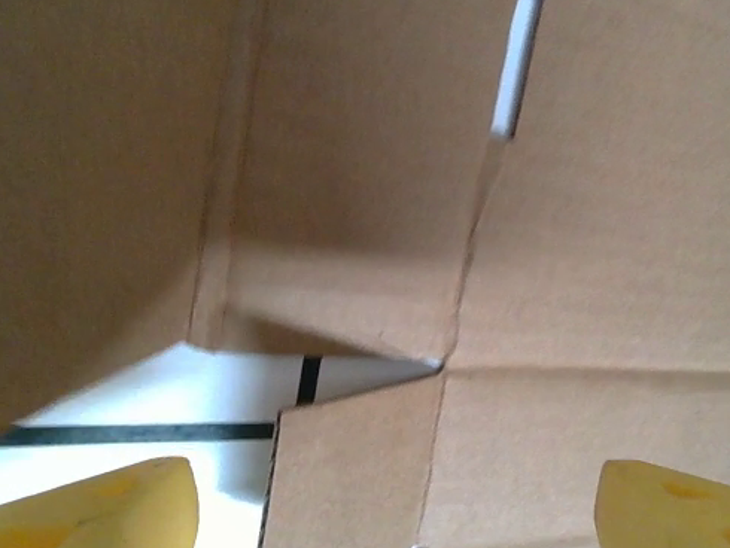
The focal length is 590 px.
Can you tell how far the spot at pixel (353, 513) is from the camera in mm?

134 mm from the camera.

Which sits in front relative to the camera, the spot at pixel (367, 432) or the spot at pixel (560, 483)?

I'd say the spot at pixel (367, 432).

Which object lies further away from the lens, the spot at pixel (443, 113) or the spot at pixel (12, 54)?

I'd go with the spot at pixel (443, 113).

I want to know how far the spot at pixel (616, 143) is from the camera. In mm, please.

The depth is 139 mm.

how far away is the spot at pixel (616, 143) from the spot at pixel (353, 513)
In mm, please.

Just about 106 mm.

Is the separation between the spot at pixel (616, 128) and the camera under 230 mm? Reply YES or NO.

YES

